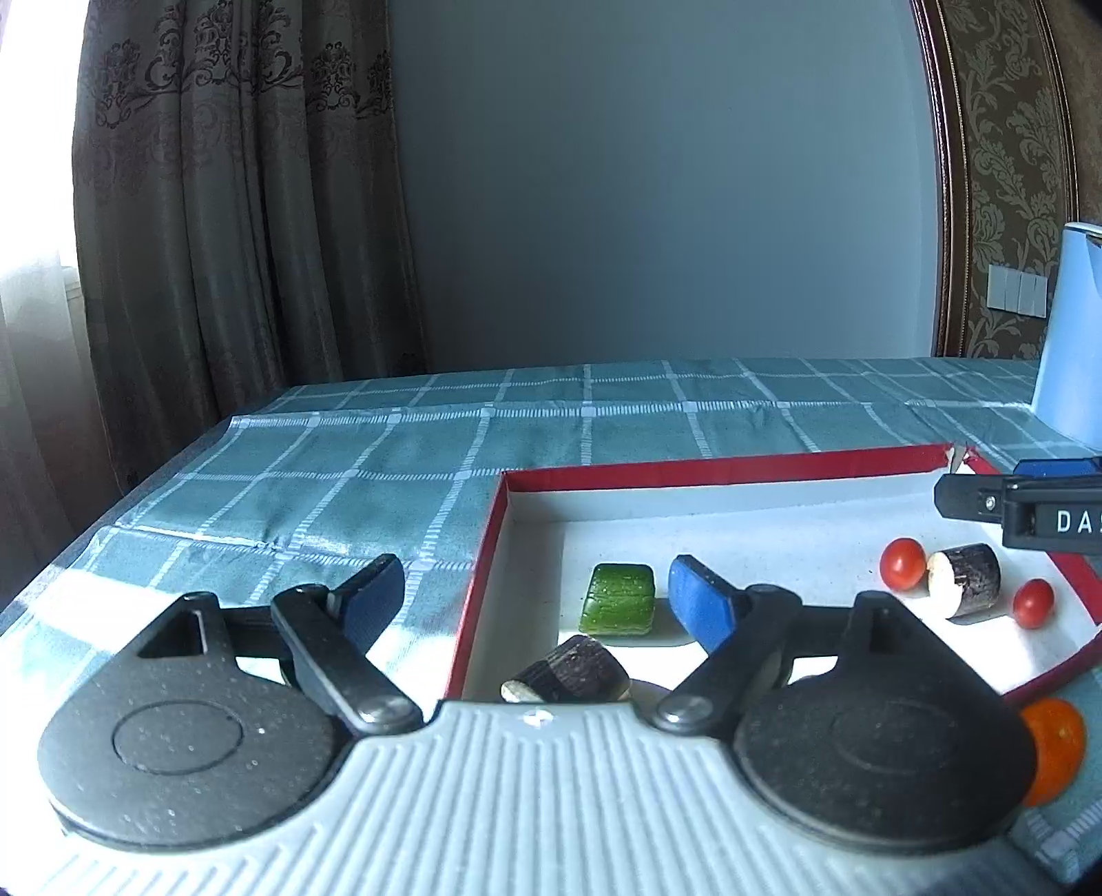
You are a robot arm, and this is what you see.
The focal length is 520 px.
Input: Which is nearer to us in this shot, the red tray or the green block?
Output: the green block
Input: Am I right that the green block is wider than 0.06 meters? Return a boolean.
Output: false
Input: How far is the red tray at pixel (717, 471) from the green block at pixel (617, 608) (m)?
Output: 0.124 meters
